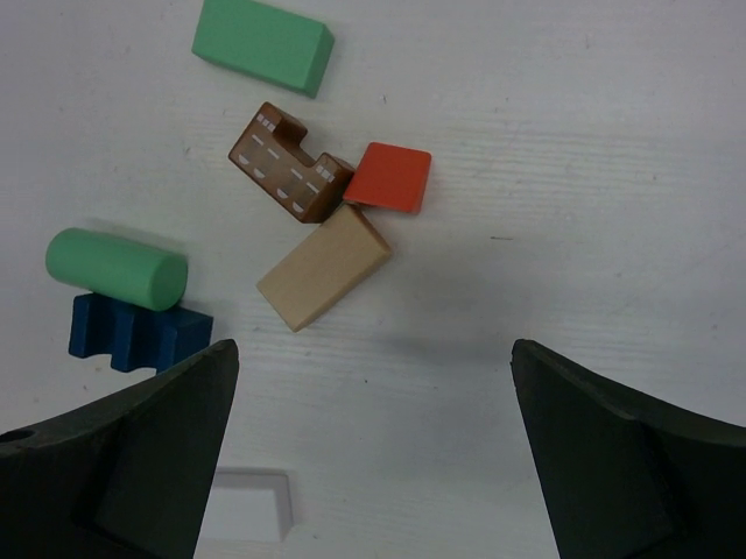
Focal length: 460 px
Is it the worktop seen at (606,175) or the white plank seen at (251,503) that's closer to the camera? The nearer one is the worktop.
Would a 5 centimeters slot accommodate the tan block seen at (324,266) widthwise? yes
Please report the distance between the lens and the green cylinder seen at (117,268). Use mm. Looks like 205 millimeters.
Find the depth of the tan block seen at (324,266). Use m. Around 0.206 meters.
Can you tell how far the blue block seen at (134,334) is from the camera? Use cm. Approximately 21.2 centimeters.
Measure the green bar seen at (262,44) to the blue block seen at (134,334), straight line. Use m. 0.142 meters
